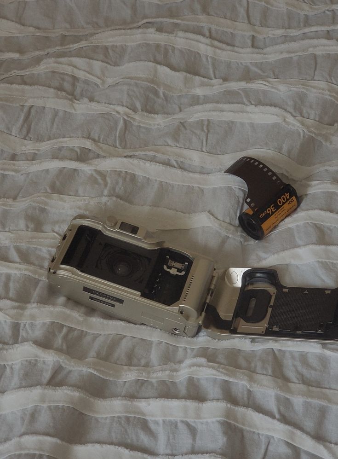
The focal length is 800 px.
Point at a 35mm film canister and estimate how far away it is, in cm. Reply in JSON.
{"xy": [263, 197], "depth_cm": 65.1}
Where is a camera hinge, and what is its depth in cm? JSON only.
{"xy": [211, 287], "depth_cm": 61.6}
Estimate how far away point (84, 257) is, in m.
0.62
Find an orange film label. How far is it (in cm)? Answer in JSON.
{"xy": [277, 212], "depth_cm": 65.0}
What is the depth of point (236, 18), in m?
0.76
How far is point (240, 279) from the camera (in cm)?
62.3
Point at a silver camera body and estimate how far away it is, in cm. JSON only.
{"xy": [132, 275], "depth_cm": 61.2}
